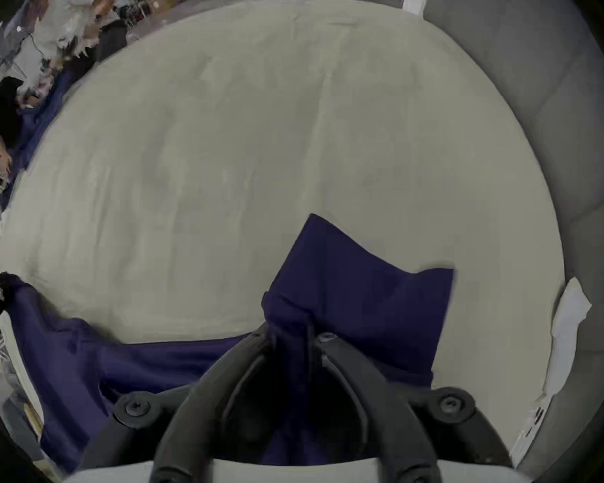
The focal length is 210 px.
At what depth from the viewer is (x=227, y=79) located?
0.511 feet

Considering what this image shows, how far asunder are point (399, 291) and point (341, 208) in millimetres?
62

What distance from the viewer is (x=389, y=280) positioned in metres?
0.090

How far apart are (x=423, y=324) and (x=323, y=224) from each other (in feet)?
0.274

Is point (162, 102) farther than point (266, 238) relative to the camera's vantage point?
Yes

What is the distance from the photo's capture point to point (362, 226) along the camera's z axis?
122 millimetres

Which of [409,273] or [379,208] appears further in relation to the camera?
[379,208]

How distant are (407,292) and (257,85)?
0.202 m

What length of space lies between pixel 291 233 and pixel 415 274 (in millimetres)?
79

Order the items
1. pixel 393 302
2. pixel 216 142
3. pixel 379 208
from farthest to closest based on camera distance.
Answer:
1. pixel 216 142
2. pixel 379 208
3. pixel 393 302

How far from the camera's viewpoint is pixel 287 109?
0.143m

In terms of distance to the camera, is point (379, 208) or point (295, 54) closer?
point (379, 208)

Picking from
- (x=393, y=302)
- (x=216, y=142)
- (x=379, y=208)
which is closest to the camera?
(x=393, y=302)

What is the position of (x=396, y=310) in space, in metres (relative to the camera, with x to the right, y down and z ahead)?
(0.044, 0.032, 0.085)

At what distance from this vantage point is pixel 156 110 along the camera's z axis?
156 millimetres

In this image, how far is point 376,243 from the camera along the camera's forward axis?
4.71 inches

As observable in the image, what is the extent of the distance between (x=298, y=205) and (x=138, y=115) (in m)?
0.226

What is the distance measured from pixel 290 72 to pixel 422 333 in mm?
224

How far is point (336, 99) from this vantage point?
139 millimetres

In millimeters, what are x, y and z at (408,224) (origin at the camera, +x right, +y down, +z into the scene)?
(67, -11, 118)

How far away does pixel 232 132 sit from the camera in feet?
0.475

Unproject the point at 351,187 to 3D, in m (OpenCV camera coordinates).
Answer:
(0.032, -0.034, 0.127)

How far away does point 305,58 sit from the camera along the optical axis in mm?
148
